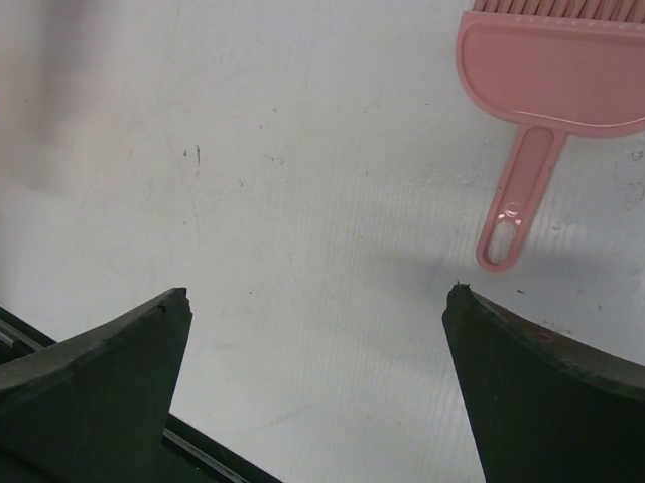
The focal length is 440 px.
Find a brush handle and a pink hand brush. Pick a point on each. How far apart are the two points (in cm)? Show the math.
Brush handle: pixel (538, 143), depth ≈ 22.7 cm
Pink hand brush: pixel (586, 67), depth ≈ 21.3 cm
Offset across the image ≈ 3.8 cm
Depth offset = 22.7 − 21.3 = 1.4 cm
Total distance = √(offset across the image² + depth offset²) = √(3.8² + 1.4²) = 4.0 cm
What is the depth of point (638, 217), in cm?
20.5
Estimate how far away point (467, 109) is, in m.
0.25
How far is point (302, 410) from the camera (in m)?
0.31
